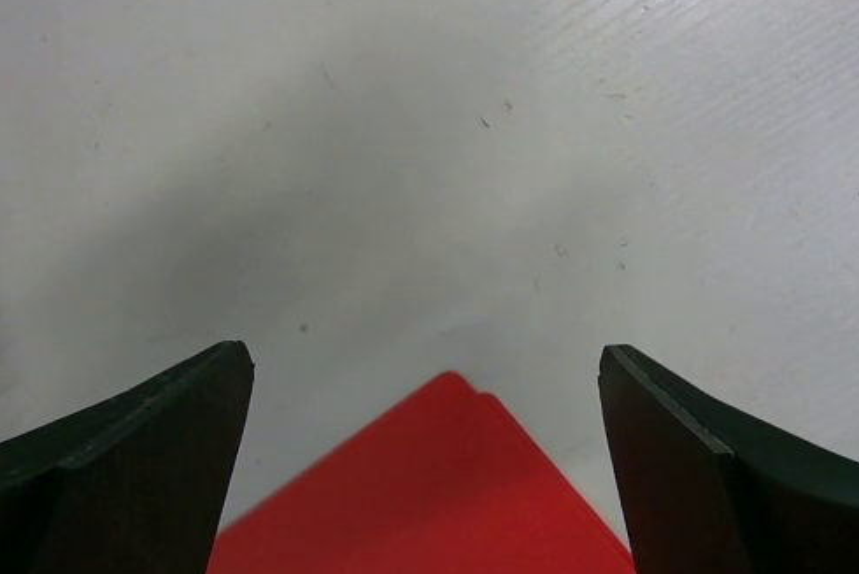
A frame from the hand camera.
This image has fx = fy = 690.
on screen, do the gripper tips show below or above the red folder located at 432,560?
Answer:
above
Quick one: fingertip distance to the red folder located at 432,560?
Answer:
around 127 millimeters
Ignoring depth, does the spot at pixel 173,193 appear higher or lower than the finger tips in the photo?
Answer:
higher
